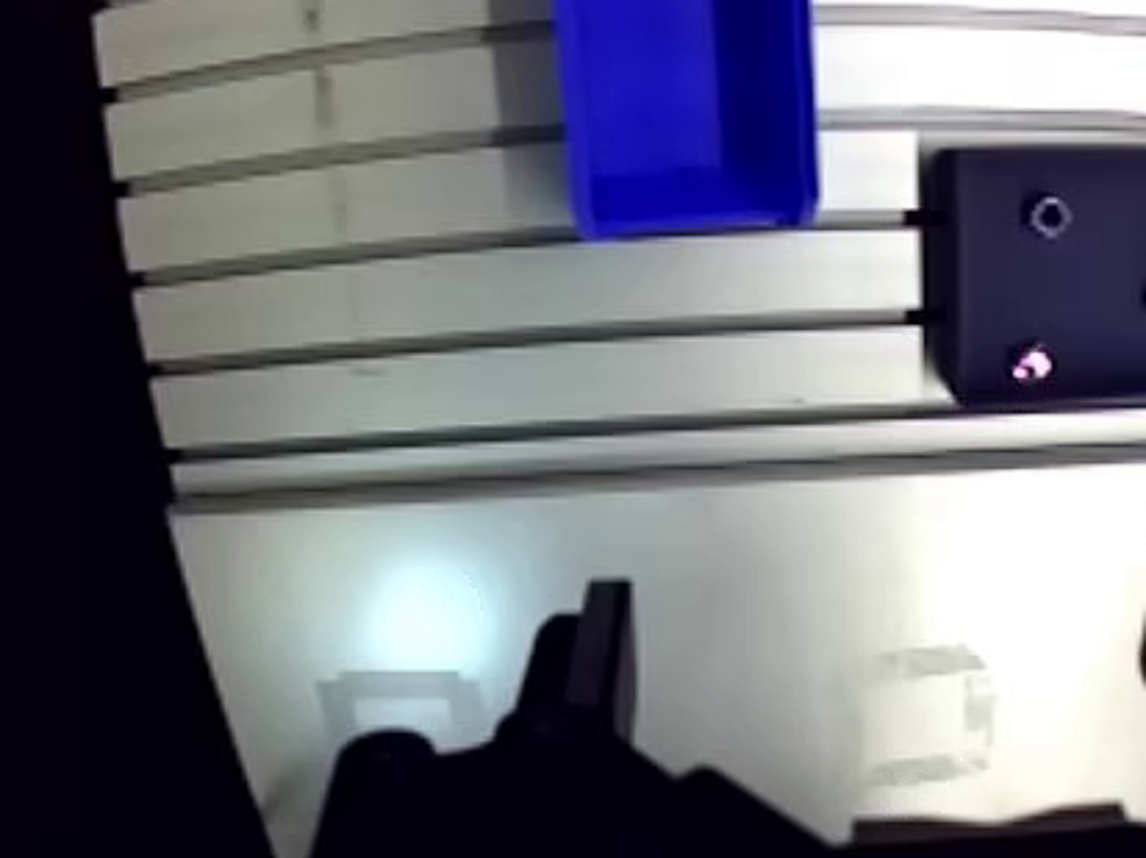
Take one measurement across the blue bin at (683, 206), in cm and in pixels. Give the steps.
Real size ≈ 10.3 cm
Edge pixels: (560, 93), (815, 79)
Apparent size = √((815 − 560)² + (93 − 79)²) = 255 px
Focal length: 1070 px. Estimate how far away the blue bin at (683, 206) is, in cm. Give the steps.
Distance from the camera = focal length × real size ÷ apparent size = 1070 × 10.3 ÷ 255 = 43.2 cm
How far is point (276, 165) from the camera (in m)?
0.486
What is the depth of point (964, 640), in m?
0.586
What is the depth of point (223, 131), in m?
0.471
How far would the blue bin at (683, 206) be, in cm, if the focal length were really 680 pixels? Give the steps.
Distance from the camera = focal length × real size ÷ apparent size = 680 × 10.3 ÷ 255 = 27.5 cm
